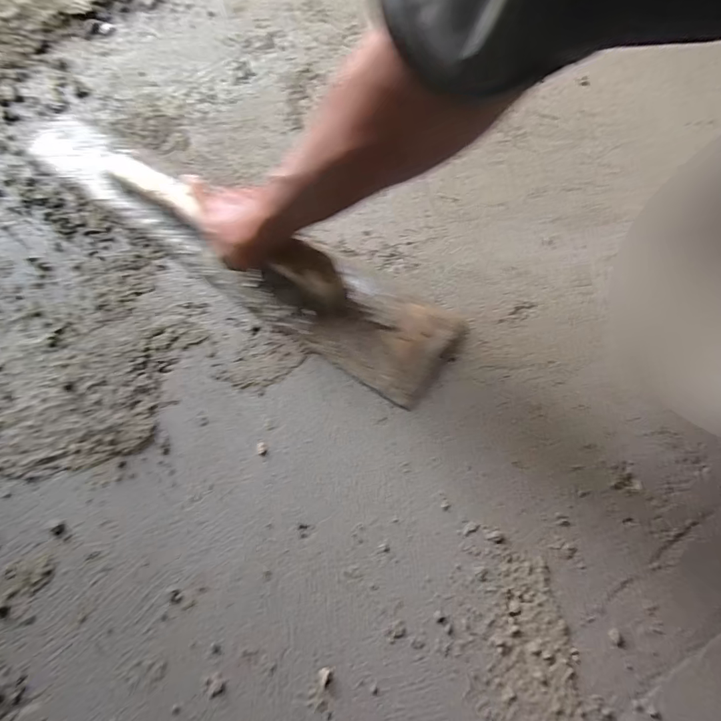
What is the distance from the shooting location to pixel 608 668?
375 mm

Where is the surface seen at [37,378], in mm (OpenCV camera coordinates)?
(-347, 19, 481)

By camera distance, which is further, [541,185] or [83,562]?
[541,185]

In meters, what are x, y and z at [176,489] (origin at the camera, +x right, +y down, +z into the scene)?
(-0.180, 0.126, 0.438)

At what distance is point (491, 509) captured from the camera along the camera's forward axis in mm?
419

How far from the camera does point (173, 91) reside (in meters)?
0.612

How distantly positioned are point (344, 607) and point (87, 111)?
69.4 centimetres

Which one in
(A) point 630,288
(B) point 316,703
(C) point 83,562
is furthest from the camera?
(A) point 630,288

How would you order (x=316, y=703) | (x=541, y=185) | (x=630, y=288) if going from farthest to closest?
(x=541, y=185), (x=630, y=288), (x=316, y=703)

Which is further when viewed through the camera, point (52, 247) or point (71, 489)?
point (52, 247)

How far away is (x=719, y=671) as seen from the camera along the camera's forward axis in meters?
0.371

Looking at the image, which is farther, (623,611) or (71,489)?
(71,489)

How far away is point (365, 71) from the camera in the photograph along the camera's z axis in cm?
26.6

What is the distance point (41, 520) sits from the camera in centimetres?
43.3

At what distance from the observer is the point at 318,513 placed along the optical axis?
1.392ft

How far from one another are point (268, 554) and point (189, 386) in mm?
190

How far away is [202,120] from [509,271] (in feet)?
1.463

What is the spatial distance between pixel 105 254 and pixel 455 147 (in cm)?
43.3

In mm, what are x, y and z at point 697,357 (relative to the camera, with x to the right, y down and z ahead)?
(337, -3, 449)

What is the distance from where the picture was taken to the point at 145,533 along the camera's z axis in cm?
42.5

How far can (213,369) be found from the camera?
0.477 meters

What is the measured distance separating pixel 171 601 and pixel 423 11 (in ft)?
1.541

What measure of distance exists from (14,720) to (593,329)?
64.4 centimetres
